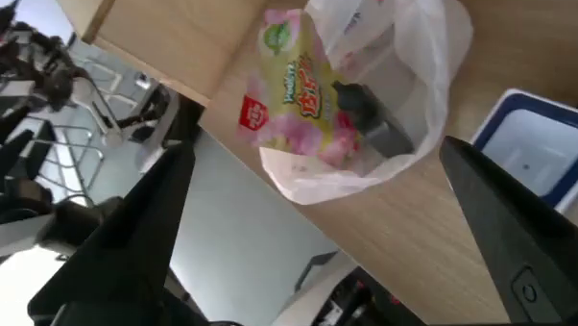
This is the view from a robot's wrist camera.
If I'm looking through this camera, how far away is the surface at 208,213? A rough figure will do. 177 cm.
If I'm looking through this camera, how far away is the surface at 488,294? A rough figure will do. 31 cm.
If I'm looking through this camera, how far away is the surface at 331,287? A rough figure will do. 105 cm.
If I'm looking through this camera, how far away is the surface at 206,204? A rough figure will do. 180 cm.
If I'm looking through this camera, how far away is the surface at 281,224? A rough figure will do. 145 cm.
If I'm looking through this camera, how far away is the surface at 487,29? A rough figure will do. 39 cm.
